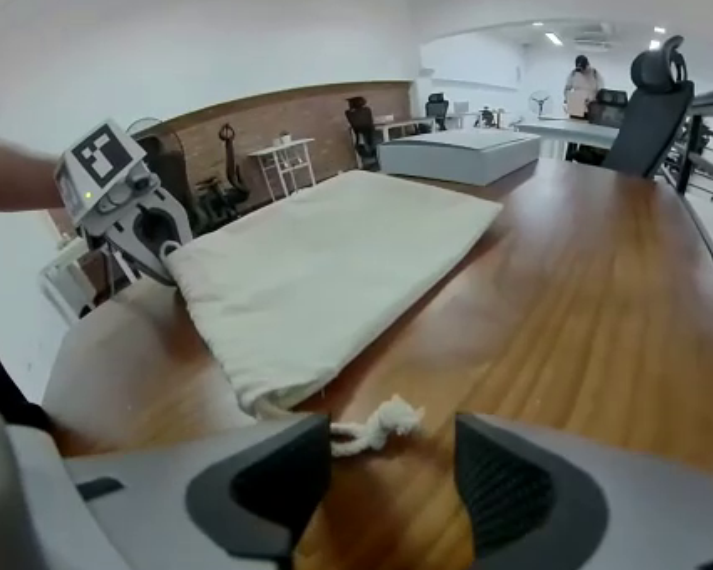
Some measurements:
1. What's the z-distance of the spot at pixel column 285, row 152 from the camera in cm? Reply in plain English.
Measured from the camera, the spot at pixel column 285, row 152 is 276.7 cm away.
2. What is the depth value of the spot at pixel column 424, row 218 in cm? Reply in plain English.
From the viewpoint of this photo, the spot at pixel column 424, row 218 is 23.9 cm away.
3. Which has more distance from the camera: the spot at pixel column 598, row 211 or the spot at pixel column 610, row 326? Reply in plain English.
Ranking the spot at pixel column 610, row 326 and the spot at pixel column 598, row 211 by depth, the farther comes out as the spot at pixel column 598, row 211.
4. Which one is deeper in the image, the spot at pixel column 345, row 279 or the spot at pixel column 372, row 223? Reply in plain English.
Of the spot at pixel column 372, row 223 and the spot at pixel column 345, row 279, the one sitting further away is the spot at pixel column 372, row 223.
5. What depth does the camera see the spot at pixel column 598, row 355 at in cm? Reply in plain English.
The spot at pixel column 598, row 355 has a depth from the camera of 10.3 cm.
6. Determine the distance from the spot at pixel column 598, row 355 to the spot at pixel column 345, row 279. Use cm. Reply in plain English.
Measured in 3D, the distance from the spot at pixel column 598, row 355 to the spot at pixel column 345, row 279 is 17.4 cm.
